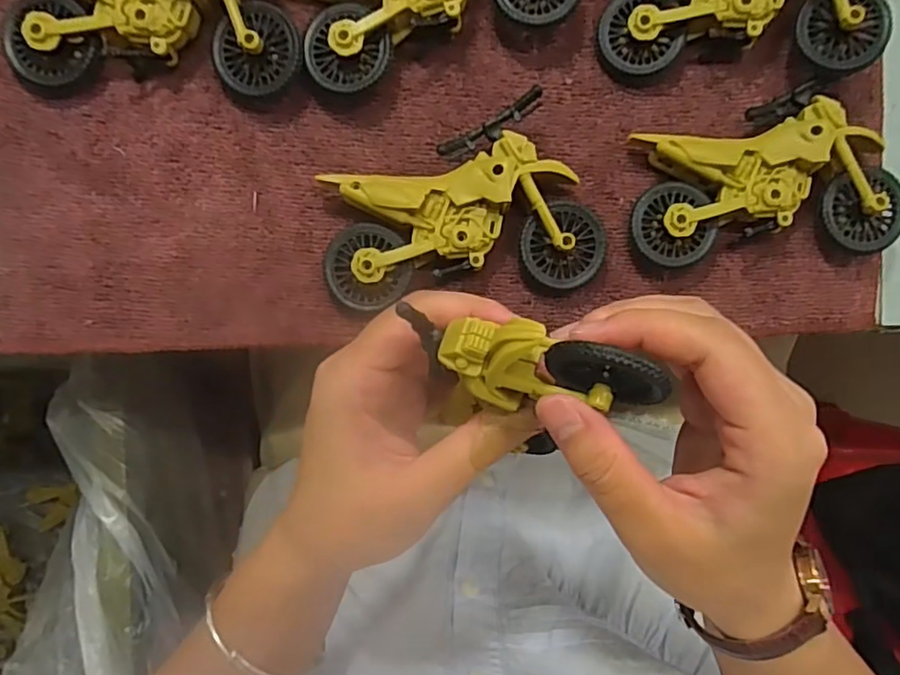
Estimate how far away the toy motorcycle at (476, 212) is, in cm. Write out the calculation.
Endpoints: (325, 283), (579, 178)
Physical size ≈ 11.7 cm
Size in the image = √((579 − 325)² + (283 − 178)²) = 275 px
Focal length ≈ 610 px
Depth = focal length × physical size / size in the image = 610 × 11.7 / 275 = 26.0 cm
